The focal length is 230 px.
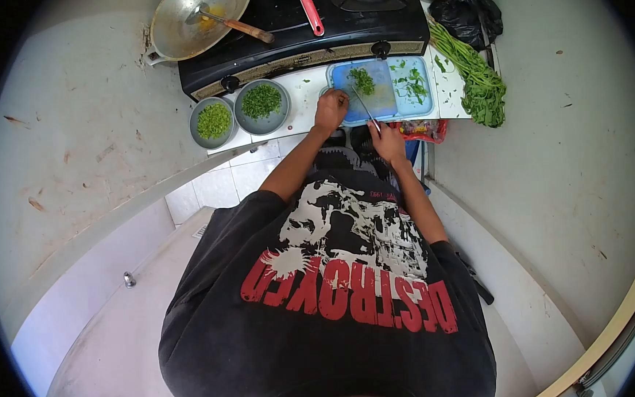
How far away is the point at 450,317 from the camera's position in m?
0.22

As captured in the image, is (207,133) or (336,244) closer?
(336,244)

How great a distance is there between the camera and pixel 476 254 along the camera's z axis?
833 millimetres

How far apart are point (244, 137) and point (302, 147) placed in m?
0.28

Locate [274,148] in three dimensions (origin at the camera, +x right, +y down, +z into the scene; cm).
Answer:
(-30.0, -34.4, 150.4)

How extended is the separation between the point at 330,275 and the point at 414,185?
12.94 inches

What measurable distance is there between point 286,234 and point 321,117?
33.5cm

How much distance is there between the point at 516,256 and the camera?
0.57m

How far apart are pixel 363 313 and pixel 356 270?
0.205 feet

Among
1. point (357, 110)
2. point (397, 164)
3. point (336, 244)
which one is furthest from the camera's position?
point (357, 110)

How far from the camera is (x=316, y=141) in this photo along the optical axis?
0.51 meters

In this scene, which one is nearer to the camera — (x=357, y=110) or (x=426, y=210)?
(x=426, y=210)

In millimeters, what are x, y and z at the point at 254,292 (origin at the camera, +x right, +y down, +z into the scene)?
(-69, 101, 221)

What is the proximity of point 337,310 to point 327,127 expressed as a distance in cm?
43.0

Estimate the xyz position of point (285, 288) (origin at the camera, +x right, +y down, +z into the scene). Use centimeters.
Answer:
(-3.5, 9.7, 22.7)

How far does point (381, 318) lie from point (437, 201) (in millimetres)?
1300

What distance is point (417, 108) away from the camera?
23.68 inches

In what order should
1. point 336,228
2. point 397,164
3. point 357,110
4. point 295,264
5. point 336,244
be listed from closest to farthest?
point 295,264 → point 336,244 → point 336,228 → point 397,164 → point 357,110

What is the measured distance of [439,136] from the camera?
1.07m

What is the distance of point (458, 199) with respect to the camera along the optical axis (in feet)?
3.37

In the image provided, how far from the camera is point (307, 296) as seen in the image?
221 millimetres

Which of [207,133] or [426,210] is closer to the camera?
[426,210]

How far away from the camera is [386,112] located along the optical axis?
23.74 inches
